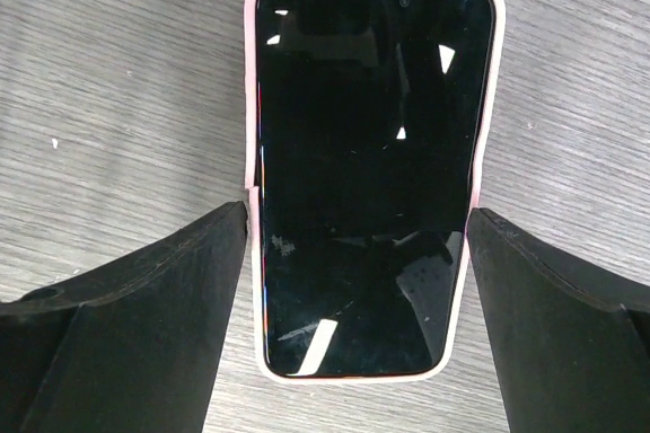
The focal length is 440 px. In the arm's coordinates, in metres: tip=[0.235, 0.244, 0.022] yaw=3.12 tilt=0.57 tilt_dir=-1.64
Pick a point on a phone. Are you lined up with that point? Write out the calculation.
Phone: pixel (367, 166)
Where the gripper would land: (354, 218)
Error right in the image ~ 0.005 m
Error up in the image ~ 0.018 m
Image right, in the arm's axes = (cos(yaw), sin(yaw)) = (cos(3.12), sin(3.12)) = (-1.000, 0.022)
Image up, in the arm's axes = (-sin(yaw), cos(yaw)) = (-0.022, -1.000)
Move = error right * image right + error up * image up = 0.005 * (-1.000, 0.022) + 0.018 * (-0.022, -1.000) = (-0.005, -0.018) m
New position = tip + move = (0.235, 0.244) + (-0.005, -0.018) = (0.230, 0.226) m
Distance to move = sqrt((-0.005)**2 + (-0.018)**2) = 0.019 m
Lined up (within 0.02 m)? 0.019 < 0.02, so yes
